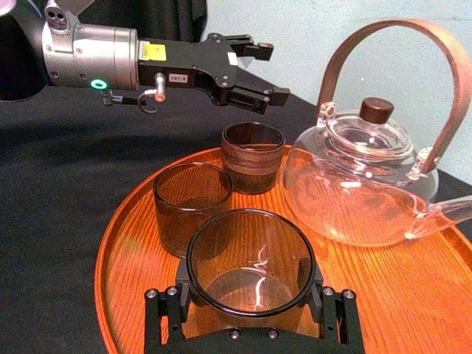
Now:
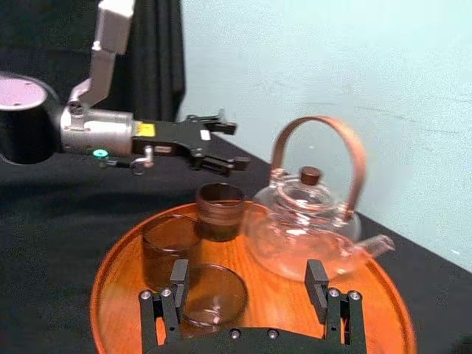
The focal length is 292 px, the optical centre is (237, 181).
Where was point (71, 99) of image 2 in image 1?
[48, 5]
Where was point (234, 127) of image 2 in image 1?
[270, 49]
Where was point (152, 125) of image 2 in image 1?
[163, 46]
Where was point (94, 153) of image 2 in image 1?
[92, 84]
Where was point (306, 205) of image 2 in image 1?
[367, 150]
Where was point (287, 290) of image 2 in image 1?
[337, 256]
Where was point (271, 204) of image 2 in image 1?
[318, 148]
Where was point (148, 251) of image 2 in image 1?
[163, 209]
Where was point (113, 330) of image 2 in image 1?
[124, 305]
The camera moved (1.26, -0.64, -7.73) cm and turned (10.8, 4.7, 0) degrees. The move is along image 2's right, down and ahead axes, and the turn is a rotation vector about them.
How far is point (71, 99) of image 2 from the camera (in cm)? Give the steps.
In image 1: (48, 5)
Lens distortion: small
Corrected for the turn = (48, 5) rotated by (-10.8, -4.7, 0) degrees = (32, 66)
Parallax in x = 32 − 71 = -39 px
Pixels from centre = 32 − 237 = -205 px
Depth = (focal length × move right − pixels from centre × move ahead) ÷ parallax = (292 × 1.26 − (-205) × (-7.73)) ÷ (-39) = (367.92 − 1584.65) ÷ (-39) = -1216.73 ÷ (-39) = 31.2 cm
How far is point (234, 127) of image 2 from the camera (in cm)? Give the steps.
In image 1: (270, 49)
Lens distortion: small
Corrected for the turn = (270, 49) rotated by (-10.8, -4.7, 0) degrees = (245, 111)
Parallax in y = 111 − 127 = -16 px
Pixels from centre = 111 − 181 = -70 px
Depth = (focal length × move down − pixels from centre × move ahead) ÷ parallax = (292 × (-0.64) − (-70) × (-7.73)) ÷ (-16) = (-186.88 − 541.1) ÷ (-16) = -727.98 ÷ (-16) = 45.5 cm
